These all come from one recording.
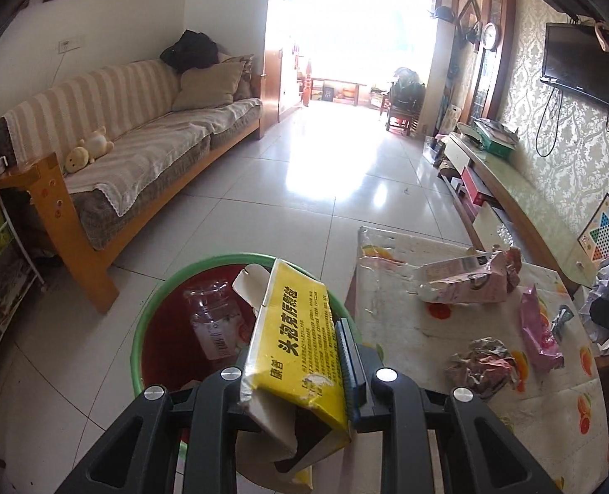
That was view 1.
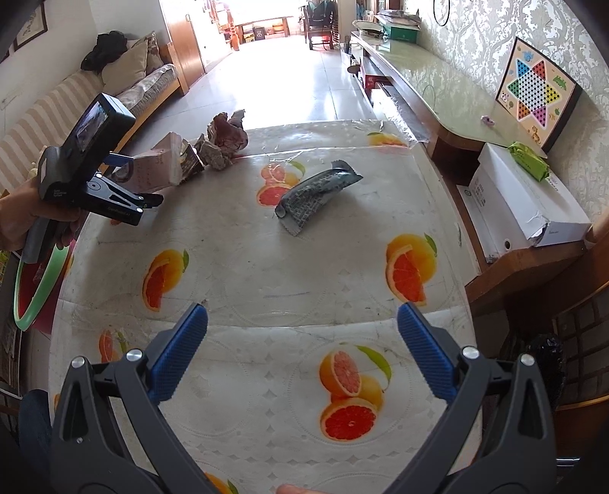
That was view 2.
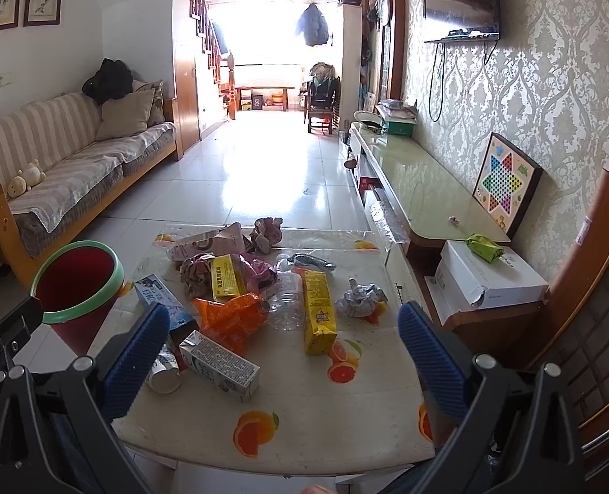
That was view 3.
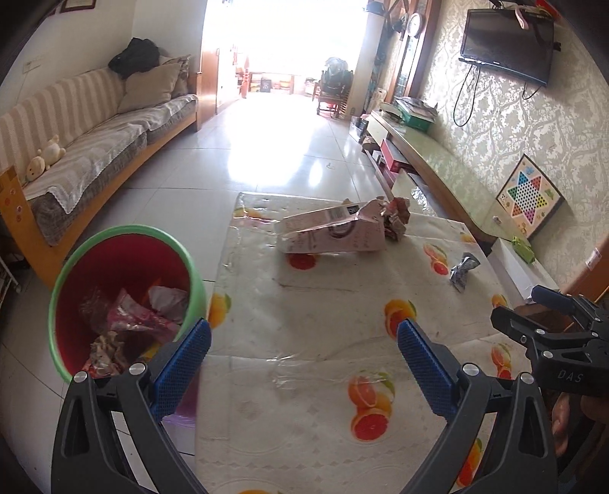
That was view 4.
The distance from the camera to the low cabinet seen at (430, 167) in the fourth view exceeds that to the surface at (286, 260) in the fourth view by 547 millimetres.
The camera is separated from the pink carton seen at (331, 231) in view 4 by 304 millimetres.
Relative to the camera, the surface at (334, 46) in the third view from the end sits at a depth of 2148 millimetres.
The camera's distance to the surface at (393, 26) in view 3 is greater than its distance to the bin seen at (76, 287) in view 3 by 1028 millimetres.
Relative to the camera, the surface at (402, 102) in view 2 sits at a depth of 691 millimetres.
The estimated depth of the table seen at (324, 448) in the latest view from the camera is 165 millimetres.
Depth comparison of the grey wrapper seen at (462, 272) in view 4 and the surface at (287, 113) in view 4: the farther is the surface at (287, 113) in view 4.
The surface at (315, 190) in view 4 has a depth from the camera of 1299 millimetres.
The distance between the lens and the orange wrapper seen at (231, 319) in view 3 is 378 millimetres.
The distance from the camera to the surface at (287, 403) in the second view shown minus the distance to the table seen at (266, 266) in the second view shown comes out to -65 millimetres.
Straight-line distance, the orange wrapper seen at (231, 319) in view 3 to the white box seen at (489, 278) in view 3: 611 millimetres.
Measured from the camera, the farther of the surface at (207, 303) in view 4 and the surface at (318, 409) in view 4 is the surface at (207, 303) in view 4.
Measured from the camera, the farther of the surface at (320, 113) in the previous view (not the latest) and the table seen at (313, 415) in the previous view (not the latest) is the surface at (320, 113) in the previous view (not the latest).
